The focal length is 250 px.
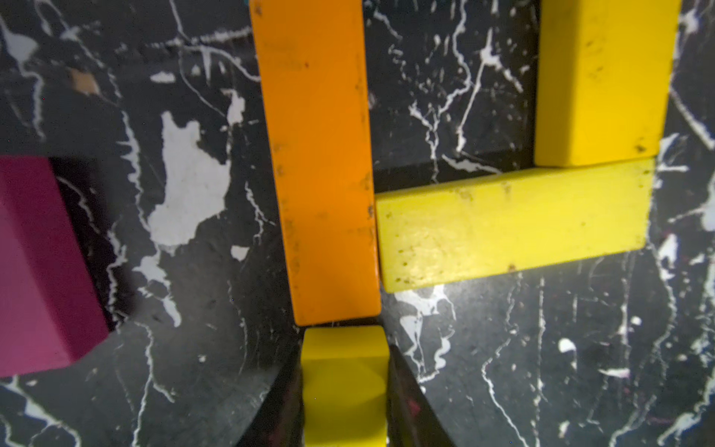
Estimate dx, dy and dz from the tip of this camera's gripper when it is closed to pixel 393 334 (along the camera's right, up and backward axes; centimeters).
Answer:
(1.7, 0.8, -0.4)

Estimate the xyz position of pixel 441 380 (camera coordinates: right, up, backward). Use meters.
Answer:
(0.039, -0.063, -0.105)

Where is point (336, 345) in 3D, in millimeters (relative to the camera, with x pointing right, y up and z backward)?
(-5, -39, -83)

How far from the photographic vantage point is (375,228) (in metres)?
0.075

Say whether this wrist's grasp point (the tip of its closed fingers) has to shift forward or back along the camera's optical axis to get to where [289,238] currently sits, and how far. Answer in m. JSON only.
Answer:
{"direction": "back", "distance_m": 0.021}

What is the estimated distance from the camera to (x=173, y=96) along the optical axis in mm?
77

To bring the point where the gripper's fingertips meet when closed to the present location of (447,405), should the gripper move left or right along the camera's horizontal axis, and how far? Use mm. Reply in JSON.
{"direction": "right", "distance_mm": 42}

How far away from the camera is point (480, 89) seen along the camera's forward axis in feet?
0.270

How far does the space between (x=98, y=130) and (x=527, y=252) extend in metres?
0.140

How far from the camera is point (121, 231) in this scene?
0.084 metres

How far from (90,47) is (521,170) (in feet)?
0.465

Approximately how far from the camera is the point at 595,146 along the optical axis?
73 millimetres

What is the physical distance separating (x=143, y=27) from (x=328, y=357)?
108mm

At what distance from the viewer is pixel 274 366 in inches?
3.87

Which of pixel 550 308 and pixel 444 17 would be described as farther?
pixel 550 308

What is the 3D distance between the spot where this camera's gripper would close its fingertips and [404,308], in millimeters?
28

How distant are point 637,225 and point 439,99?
75 millimetres

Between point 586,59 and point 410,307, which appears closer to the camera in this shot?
point 586,59

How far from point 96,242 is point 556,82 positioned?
15.5cm

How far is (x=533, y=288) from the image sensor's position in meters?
0.099

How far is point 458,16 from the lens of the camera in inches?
3.06

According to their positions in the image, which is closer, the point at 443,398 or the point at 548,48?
the point at 548,48

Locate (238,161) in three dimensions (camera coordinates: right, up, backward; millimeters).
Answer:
(-37, 18, -82)

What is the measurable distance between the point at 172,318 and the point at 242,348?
0.090 ft

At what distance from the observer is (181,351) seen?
9.4cm
